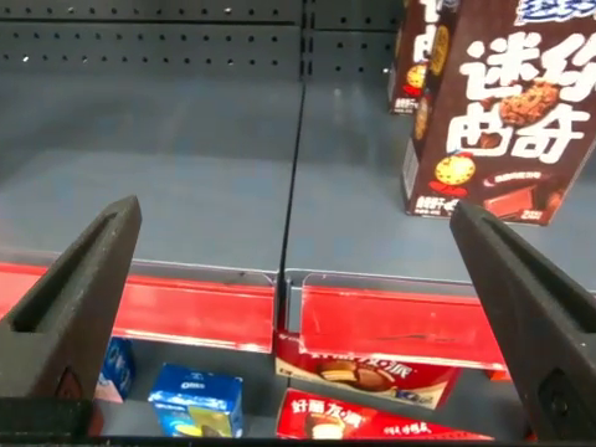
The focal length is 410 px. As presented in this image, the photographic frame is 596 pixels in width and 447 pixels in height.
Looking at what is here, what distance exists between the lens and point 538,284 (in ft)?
0.306

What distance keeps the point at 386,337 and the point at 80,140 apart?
0.987ft

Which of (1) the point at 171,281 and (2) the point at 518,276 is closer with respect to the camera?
(2) the point at 518,276

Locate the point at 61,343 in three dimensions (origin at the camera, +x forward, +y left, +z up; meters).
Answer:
(0.072, 0.043, -0.022)

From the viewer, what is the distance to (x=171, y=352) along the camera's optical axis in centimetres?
63.9

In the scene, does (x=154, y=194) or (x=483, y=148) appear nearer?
(x=483, y=148)

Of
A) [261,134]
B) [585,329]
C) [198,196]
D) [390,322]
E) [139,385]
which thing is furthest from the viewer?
[139,385]

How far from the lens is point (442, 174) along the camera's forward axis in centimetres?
25.8

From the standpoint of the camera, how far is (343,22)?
1.451 feet

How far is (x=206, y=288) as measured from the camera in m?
0.232

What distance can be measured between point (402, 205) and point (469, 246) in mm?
173

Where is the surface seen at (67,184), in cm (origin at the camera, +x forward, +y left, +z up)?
(29.7, 17.4, 3.0)

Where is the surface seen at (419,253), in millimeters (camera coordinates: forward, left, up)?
(250, -72, -18)

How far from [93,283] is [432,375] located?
55.0 cm

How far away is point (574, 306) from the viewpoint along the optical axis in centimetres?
8.8

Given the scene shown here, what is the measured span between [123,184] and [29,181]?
0.246ft

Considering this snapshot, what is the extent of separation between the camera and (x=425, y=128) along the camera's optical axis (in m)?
0.247

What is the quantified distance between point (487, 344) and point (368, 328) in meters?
0.067

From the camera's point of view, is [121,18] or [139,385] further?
[139,385]

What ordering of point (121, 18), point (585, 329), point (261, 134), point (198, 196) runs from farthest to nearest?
point (121, 18)
point (261, 134)
point (198, 196)
point (585, 329)

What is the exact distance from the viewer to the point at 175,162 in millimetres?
325

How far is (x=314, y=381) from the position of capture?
24.29 inches

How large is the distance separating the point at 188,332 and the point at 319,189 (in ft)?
0.444
